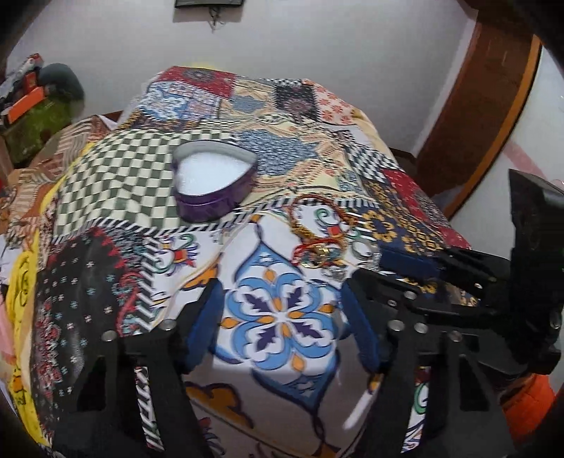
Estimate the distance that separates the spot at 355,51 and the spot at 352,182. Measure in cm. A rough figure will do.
Looks like 148 centimeters.
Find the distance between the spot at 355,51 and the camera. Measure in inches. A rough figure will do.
42 inches, roughly.
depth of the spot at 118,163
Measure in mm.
Depth: 203 millimeters.
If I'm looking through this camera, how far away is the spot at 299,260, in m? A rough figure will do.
Approximately 0.16 meters.
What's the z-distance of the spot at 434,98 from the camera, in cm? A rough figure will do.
Looks like 140 centimeters.
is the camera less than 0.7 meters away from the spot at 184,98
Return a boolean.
True
